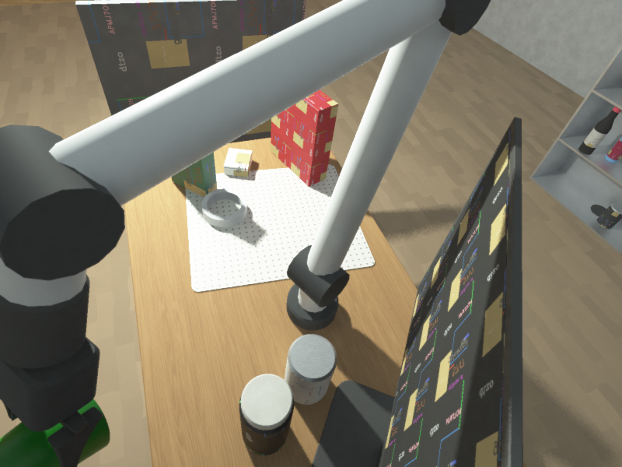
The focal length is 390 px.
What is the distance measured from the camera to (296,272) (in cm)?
65.3

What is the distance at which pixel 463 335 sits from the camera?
35.6cm

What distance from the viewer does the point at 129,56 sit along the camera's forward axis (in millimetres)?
1010

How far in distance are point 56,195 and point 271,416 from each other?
370mm

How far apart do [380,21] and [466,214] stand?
0.27 meters

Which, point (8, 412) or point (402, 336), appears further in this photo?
point (402, 336)

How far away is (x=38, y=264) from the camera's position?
25.0cm

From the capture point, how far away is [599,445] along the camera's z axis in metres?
1.25

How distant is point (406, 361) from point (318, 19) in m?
0.46

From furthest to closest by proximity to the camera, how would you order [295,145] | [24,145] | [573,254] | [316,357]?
[573,254], [295,145], [316,357], [24,145]

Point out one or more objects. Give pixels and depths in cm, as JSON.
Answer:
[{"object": "box", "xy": [238, 163], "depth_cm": 96.4}, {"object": "can", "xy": [310, 368], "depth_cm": 56.9}]

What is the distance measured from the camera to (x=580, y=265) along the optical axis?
1.74m

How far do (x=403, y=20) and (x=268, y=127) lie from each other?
1.01 meters

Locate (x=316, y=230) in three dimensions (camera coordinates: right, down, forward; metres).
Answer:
(0.013, -0.006, 0.885)

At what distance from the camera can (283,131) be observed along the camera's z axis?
3.140 feet

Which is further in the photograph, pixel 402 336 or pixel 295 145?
pixel 295 145

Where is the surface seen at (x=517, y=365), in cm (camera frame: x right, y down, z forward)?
(12.9, 8.2, 24.5)

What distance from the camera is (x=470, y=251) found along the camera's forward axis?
0.43 meters
